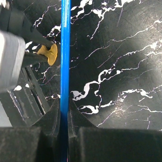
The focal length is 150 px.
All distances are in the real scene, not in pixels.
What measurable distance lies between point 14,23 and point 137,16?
0.20 m

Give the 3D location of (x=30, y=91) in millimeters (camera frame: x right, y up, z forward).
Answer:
(-129, -26, 359)

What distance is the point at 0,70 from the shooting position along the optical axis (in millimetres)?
88

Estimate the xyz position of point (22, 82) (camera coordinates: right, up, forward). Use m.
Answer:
(-0.151, -0.003, 0.361)

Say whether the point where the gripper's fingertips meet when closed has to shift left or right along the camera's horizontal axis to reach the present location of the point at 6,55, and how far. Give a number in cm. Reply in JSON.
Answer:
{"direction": "left", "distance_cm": 2.4}

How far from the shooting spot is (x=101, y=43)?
274mm

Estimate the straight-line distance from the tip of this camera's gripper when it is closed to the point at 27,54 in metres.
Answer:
0.09

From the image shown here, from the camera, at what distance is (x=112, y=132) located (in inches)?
1.37

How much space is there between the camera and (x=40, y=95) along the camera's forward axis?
0.35m

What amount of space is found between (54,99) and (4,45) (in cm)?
25.9

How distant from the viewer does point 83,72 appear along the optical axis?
297 millimetres

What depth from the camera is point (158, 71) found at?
0.25m

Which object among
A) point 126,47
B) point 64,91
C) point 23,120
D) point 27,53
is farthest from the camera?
point 23,120

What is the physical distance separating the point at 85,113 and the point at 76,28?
0.17m

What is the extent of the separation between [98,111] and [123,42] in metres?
0.14

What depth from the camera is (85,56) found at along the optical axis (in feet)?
0.95

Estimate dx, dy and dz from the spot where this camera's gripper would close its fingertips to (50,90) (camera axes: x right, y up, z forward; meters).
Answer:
(-0.049, -0.003, 0.186)

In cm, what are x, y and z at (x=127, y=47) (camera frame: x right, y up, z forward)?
(7.9, 5.7, 26.1)

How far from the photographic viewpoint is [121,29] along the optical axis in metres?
0.26

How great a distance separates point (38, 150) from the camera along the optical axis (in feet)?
0.13

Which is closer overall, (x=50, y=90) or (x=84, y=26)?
(x=84, y=26)

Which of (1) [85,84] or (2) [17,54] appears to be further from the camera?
(1) [85,84]

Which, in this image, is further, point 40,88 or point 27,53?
point 40,88

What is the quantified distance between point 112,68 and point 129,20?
0.09m

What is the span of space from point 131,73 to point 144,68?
0.02 meters

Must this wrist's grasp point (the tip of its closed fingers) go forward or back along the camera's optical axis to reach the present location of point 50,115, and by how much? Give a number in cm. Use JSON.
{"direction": "back", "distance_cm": 5.2}

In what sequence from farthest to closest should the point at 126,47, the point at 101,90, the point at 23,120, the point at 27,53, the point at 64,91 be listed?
the point at 23,120 → the point at 101,90 → the point at 126,47 → the point at 27,53 → the point at 64,91
